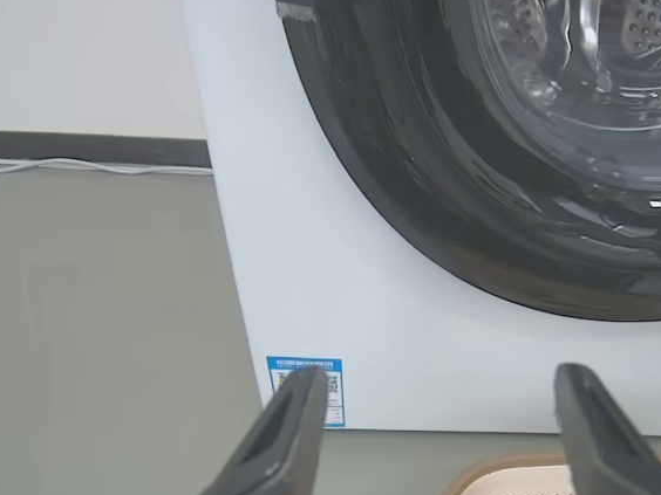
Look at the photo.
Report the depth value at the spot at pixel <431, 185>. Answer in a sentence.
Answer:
The depth is 38.6 centimeters.
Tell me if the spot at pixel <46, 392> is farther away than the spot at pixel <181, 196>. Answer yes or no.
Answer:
no
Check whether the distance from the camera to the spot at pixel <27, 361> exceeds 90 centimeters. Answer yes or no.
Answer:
no
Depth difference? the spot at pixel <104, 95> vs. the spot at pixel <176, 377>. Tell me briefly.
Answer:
By about 30.7 centimeters.
